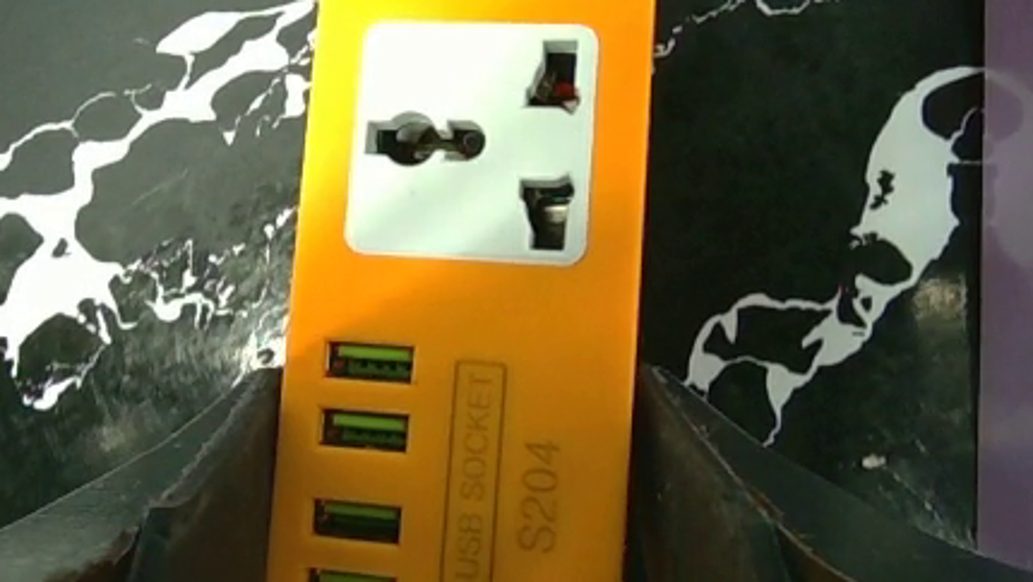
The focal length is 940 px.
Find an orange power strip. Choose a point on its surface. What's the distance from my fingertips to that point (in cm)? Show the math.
Where the fingertips would meet: at (457, 392), depth ~ 14.9 cm
Orange power strip: at (445, 571), depth ~ 12.4 cm
Ahead = object depth - fingertip depth = 12.4 - 14.9 = -2.5 cm
Right of the fingertips ~ -0.1 cm
Down from the fingertips ~ 2.0 cm
Total distance = sqrt(ahead**2 + right**2 + down**2) = sqrt((-2.5)**2 + (-0.1)**2 + 2.0**2) = 3.2 cm
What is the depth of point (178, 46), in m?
0.175
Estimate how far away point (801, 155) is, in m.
0.153
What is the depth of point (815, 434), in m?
0.148
